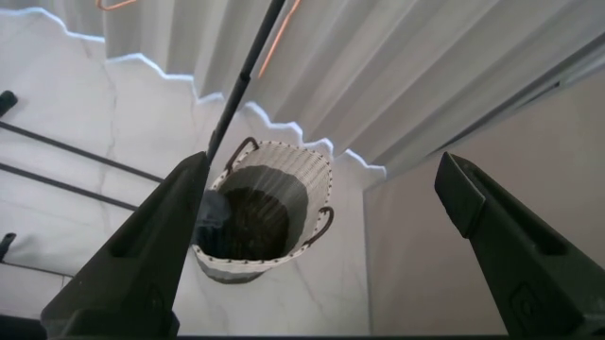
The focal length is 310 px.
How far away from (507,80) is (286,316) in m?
1.299

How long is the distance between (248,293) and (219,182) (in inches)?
20.86

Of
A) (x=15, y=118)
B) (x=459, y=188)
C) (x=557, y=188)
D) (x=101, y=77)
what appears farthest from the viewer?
(x=101, y=77)

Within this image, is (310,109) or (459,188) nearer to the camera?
(459,188)

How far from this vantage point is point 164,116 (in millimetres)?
1353

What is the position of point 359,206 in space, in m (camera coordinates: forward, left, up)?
(1.625, -0.316, -0.196)

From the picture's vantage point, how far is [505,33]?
1.091 meters

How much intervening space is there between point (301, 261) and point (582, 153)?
3.390 ft

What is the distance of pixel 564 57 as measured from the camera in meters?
1.144

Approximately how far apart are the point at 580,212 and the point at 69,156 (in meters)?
1.650

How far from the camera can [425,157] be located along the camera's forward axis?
1613 millimetres

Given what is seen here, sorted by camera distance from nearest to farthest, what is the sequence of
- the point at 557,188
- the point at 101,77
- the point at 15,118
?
the point at 557,188 < the point at 15,118 < the point at 101,77

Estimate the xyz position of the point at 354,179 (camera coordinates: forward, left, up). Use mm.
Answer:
(1688, -297, -57)

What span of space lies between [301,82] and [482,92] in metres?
0.787

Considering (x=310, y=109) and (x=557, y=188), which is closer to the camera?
(x=557, y=188)

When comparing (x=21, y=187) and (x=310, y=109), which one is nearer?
(x=21, y=187)

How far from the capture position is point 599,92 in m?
0.904

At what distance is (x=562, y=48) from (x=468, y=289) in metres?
0.946

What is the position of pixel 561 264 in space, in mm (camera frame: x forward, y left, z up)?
(112, -98, -36)

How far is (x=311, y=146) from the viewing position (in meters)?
1.679

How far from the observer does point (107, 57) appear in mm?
1346

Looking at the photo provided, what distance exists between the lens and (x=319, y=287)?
1.302 metres

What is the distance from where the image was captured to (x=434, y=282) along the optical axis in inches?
44.89
